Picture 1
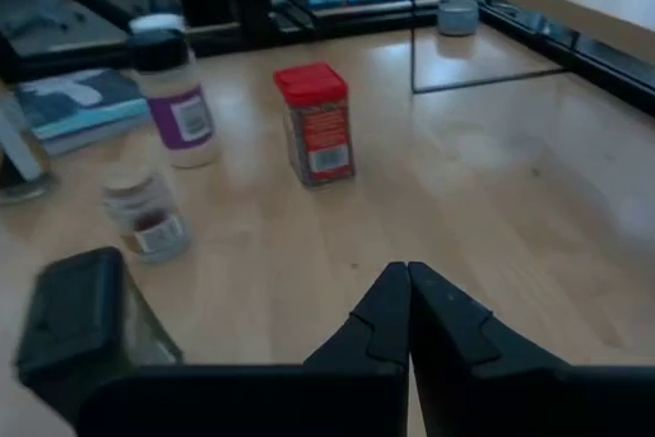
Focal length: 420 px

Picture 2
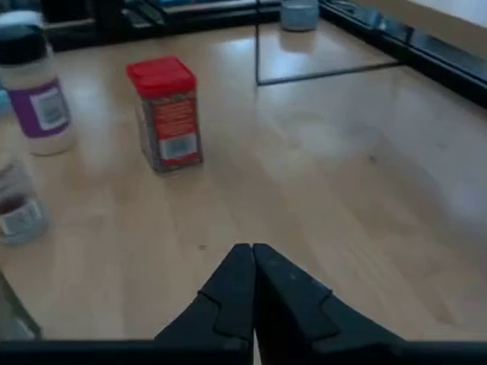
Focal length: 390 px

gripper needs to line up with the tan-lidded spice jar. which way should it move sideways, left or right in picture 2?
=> Left
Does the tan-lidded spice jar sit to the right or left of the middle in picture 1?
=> Left
